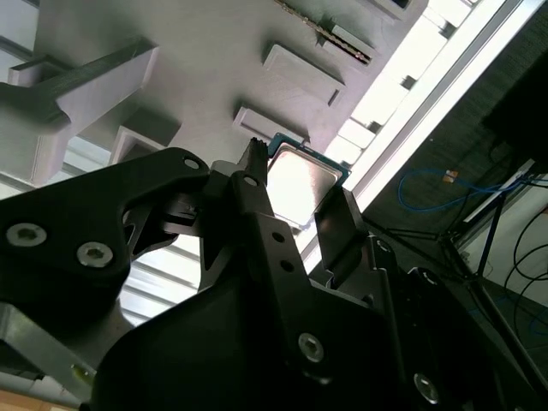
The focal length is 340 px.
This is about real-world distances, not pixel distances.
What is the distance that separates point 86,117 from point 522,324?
6.496 feet

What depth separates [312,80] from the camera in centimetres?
23.3

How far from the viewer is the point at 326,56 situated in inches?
9.11

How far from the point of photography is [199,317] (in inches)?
2.68

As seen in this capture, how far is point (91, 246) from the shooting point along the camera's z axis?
0.068 meters

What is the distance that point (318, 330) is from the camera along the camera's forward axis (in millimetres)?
70

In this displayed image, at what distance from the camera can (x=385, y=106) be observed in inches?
10.16

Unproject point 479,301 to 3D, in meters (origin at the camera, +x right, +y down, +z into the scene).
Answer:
(0.628, 0.301, 1.019)

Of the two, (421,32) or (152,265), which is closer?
(421,32)

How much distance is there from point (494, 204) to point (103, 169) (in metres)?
1.229

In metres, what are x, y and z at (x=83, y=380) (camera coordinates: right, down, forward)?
(-0.035, 0.032, 0.061)

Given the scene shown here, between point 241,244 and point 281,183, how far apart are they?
0.220 feet

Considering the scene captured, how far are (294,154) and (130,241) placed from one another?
77mm

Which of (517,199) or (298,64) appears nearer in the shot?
(298,64)

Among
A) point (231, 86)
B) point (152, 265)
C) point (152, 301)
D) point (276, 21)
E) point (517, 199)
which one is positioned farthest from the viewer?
point (517, 199)

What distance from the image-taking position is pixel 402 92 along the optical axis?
0.827 feet

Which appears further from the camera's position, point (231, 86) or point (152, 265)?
point (152, 265)

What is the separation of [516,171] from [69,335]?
1.178 m

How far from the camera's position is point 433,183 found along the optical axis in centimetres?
127.4

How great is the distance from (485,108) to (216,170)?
1253 millimetres

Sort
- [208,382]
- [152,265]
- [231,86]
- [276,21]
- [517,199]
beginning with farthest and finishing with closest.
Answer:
1. [517,199]
2. [152,265]
3. [231,86]
4. [276,21]
5. [208,382]

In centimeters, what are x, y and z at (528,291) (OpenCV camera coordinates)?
(106.3, 36.9, 139.4)

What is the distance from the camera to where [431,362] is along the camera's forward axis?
7.5 cm
